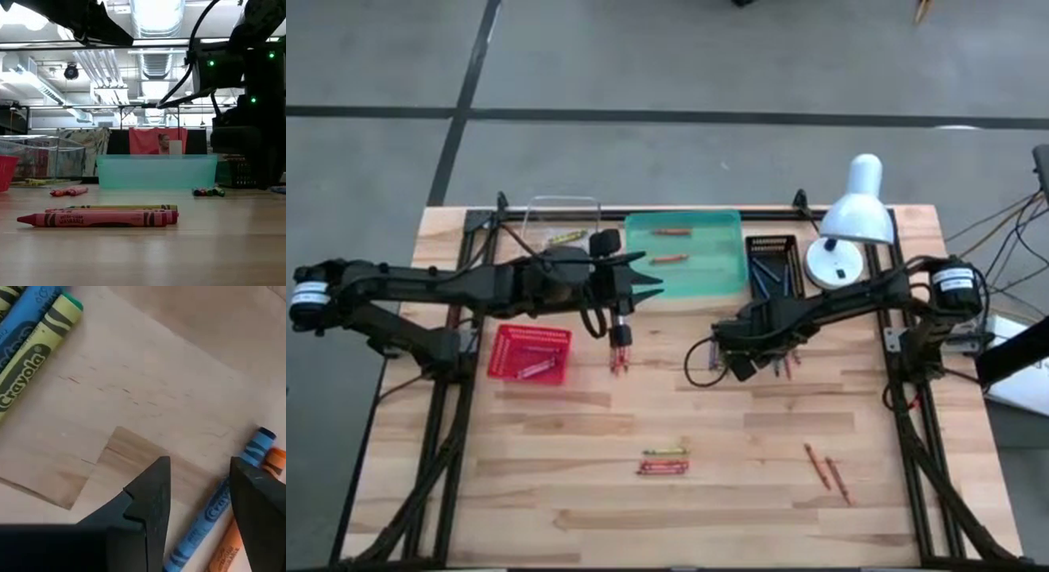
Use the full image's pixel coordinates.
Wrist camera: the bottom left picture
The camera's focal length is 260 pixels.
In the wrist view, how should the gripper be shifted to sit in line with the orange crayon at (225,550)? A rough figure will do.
right 1 cm, down 4 cm
